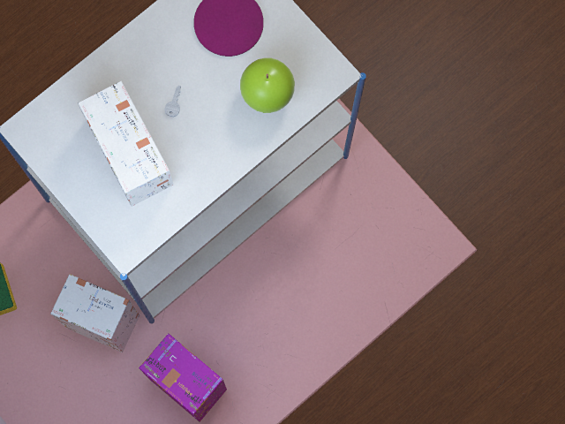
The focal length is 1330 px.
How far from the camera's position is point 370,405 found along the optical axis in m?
2.828

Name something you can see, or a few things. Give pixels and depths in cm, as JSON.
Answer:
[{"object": "key", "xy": [173, 104], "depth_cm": 166.8}]

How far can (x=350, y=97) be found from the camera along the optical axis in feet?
9.764

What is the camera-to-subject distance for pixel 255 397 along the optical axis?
198.3cm

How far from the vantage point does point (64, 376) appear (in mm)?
1987

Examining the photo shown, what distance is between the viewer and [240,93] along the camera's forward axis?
1676 mm

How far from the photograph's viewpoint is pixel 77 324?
6.066ft

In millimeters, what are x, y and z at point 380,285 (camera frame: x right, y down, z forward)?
(149, 112, 2021)

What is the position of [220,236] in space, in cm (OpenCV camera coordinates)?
(-9.5, 3.7, 202.3)

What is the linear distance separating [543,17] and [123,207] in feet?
5.404

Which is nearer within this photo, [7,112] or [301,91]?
[301,91]

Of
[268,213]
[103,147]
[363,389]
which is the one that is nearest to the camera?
[103,147]

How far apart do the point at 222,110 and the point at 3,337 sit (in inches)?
22.50

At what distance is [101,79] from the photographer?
1.679 metres

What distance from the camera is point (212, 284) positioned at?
2.019 m

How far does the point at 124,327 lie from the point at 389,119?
1212 millimetres

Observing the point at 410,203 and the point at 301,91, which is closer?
the point at 301,91

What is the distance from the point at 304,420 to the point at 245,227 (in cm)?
90.3
